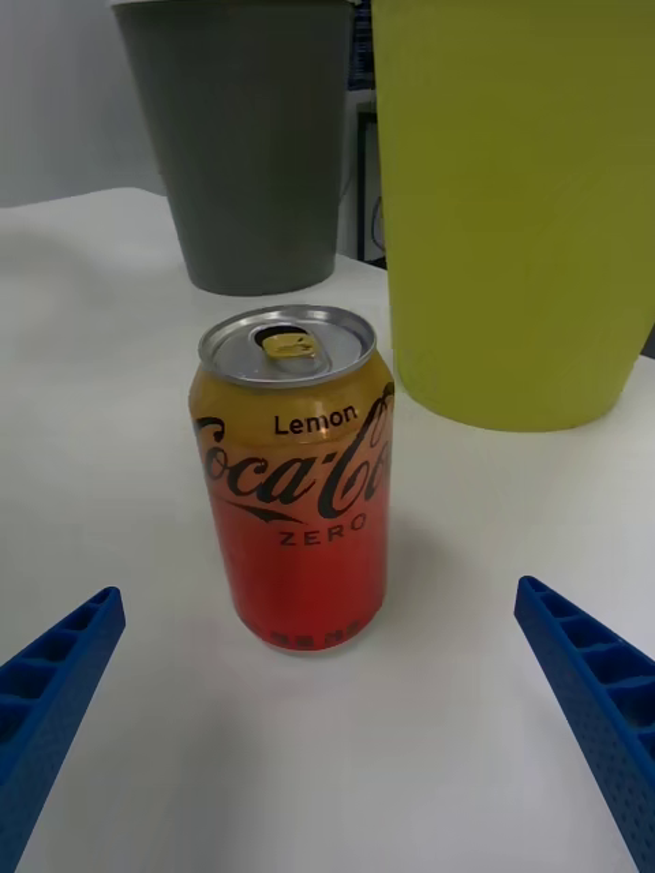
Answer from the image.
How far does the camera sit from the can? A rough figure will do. approximately 16 cm
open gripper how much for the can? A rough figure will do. approximately 6 cm
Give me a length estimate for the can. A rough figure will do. approximately 13 cm
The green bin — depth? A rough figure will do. approximately 25 cm
